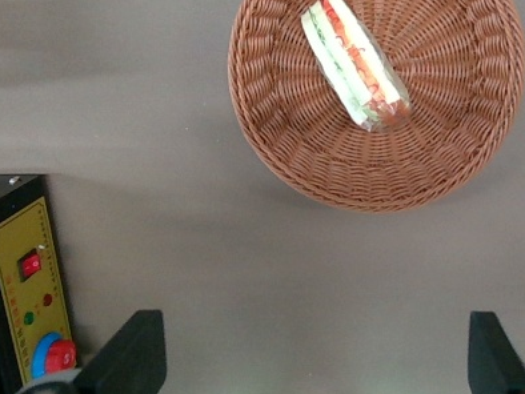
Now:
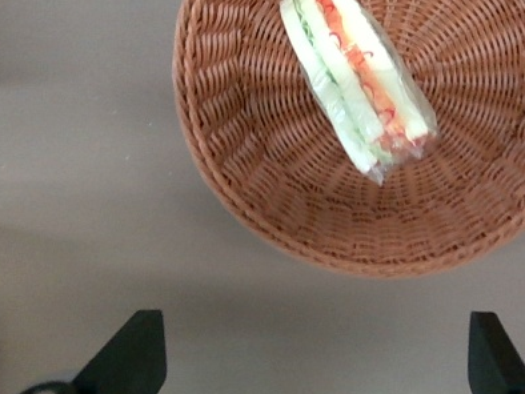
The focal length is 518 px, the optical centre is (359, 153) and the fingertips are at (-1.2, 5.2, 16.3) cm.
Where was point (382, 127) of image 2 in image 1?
[370, 95]
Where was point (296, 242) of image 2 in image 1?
[311, 186]
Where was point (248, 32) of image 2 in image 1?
[278, 37]
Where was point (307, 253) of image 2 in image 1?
[318, 193]
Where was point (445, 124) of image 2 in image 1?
[417, 102]
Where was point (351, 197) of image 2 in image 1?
[350, 156]
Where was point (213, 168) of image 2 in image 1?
[254, 131]
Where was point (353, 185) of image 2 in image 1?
[352, 147]
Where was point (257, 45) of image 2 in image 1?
[284, 46]
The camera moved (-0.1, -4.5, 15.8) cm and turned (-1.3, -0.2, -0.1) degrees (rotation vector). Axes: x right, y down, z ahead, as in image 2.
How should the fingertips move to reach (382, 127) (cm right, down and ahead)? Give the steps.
In image 1: (370, 95)
Lens distortion: small
With the camera's turn undone = (370, 95) rotated by (1.3, 0.2, 0.1) degrees = (372, 83)
Disparity in y = 83 - 127 = -44 px
Pixels from centre = 83 - 153 = -70 px
Depth = (focal length * move down - pixels from centre * move ahead) / disparity = (518 * (-4.5) - (-70) * 15.8) / (-44) = (-2331 - (-1106)) / (-44) = -1225 / (-44) = 27.8 cm
Right of the camera = (x - centre x) * depth / focal length = (382 - 359) * 27.8 / 518 = 1.2 cm
Down from the camera = (y - centre y) * depth / focal length = (127 - 153) * 27.8 / 518 = -1.4 cm
From the fingertips = (right, down, depth) - fingertips = (1.2, -1.4, 27.8) - (-1.2, 5.2, 16.3) = (2.4, -6.6, 11.5) cm
Would the fingertips close on that exact spot? no
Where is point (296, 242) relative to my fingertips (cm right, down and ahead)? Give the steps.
In image 1: (311, 186)
Lens distortion: small
With the camera's turn undone = (311, 186) rotated by (1.3, 0.2, 0.1) degrees = (313, 174)
Disparity in y = 174 - 242 = -68 px
Pixels from centre = 174 - 153 = 21 px
Depth = (focal length * move down - pixels from centre * move ahead) / disparity = (518 * (-4.5) - 21 * 15.8) / (-68) = (-2331 - 331.8) / (-68) = -2662.8 / (-68) = 39.2 cm
Right of the camera = (x - centre x) * depth / focal length = (296 - 359) * 39.2 / 518 = -4.8 cm
Down from the camera = (y - centre y) * depth / focal length = (242 - 153) * 39.2 / 518 = 6.7 cm
From the fingertips = (right, down, depth) - fingertips = (-4.8, 6.7, 39.2) - (-1.2, 5.2, 16.3) = (-3.6, 1.5, 22.9) cm
Would the fingertips close on that exact spot? no
